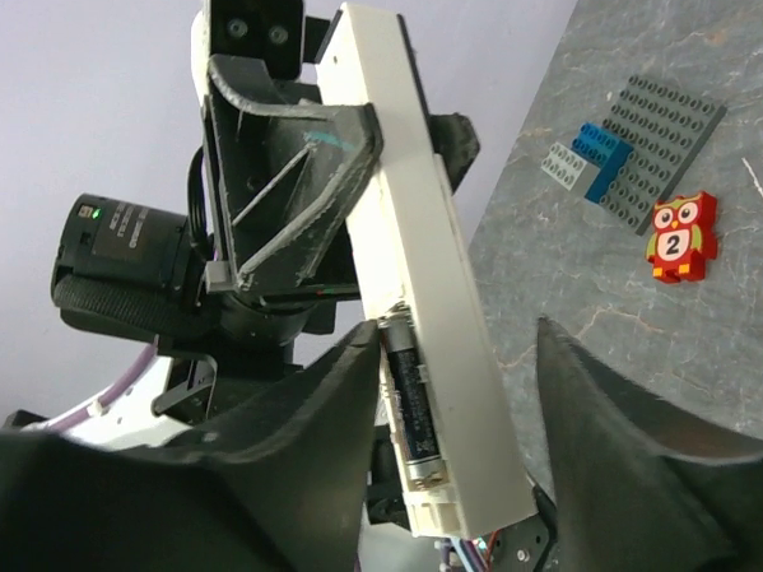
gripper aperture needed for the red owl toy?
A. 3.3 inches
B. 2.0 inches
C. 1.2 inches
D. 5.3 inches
B
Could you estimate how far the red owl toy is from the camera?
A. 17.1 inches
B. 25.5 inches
A
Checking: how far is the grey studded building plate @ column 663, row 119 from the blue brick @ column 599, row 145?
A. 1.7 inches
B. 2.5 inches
B
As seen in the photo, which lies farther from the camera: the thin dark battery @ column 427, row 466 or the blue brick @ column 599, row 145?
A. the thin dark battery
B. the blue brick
B
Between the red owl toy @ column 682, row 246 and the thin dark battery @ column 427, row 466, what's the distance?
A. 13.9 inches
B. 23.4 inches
A
